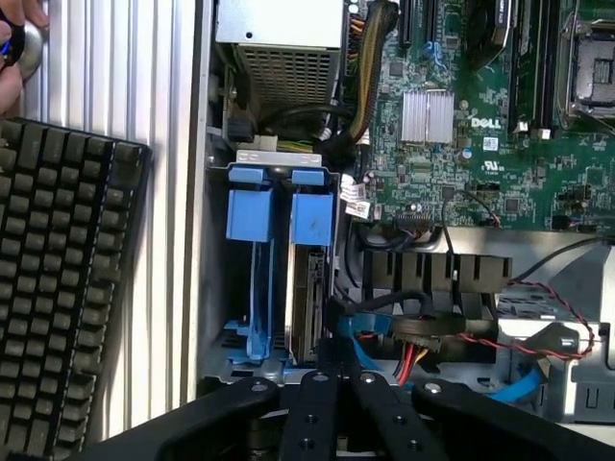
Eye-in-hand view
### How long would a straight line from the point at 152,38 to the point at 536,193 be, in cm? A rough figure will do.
Around 38 cm.

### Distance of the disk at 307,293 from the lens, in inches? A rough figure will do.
It's roughly 8 in from the lens.

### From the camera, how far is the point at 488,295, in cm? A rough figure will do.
I'd estimate 26 cm.

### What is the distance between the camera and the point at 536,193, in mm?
That's 337 mm.

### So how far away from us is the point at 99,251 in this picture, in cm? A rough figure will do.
I'd estimate 33 cm.

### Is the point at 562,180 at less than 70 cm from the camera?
yep

